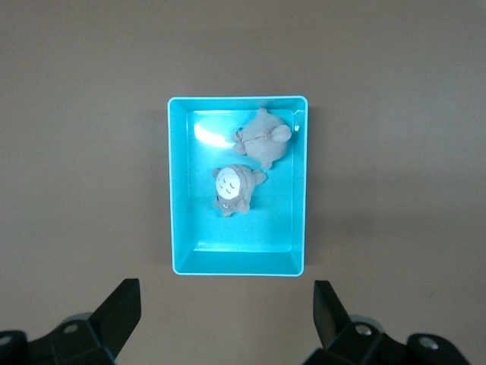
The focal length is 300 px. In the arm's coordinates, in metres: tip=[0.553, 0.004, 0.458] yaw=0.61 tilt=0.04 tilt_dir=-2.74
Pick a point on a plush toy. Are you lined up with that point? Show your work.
Plush toy: at (237, 182)
Spot straight below the gripper: (247, 201)
Error right in the picture ≈ -0.018 m
Error up in the picture ≈ 0.038 m
Picture right, in the arm's axes = (cos(yaw), sin(yaw)) = (cos(0.61), sin(0.61)) = (0.820, 0.573)
Picture up, in the arm's axes = (-sin(yaw), cos(yaw)) = (-0.573, 0.820)
Move = error right · picture right + error up · picture up = -0.018 · (0.820, 0.573) + 0.038 · (-0.573, 0.820) = (-0.037, 0.021) m
Goal = tip + move = (0.553, 0.004) + (-0.037, 0.021) = (0.516, 0.025) m
Length of the move = √((-0.037)² + 0.021²) = 0.043 m
Lined up (within 0.02 m)? 0.043 ≥ 0.02, so no
